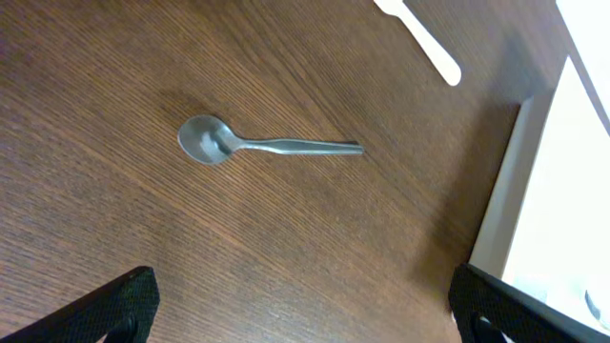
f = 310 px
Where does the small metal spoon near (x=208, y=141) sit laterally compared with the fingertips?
5.5 centimeters to the left
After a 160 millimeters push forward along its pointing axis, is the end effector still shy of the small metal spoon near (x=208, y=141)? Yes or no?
no
